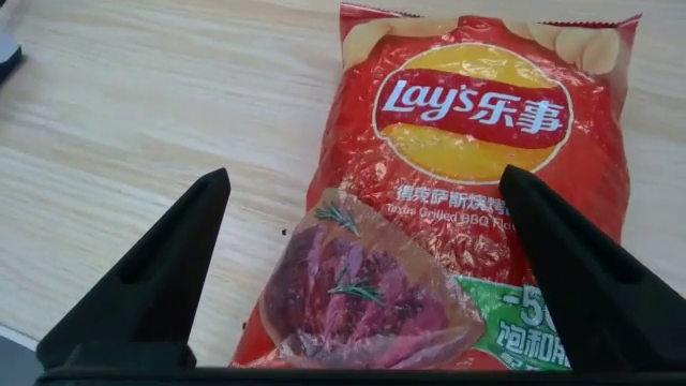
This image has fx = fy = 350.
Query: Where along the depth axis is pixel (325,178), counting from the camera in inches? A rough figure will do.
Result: around 6 in
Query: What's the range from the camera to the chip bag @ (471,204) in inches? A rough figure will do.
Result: around 5 in
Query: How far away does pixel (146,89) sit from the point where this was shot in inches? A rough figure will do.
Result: around 9 in
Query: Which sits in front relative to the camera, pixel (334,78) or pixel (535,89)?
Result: pixel (535,89)
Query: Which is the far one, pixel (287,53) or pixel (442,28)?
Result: pixel (287,53)
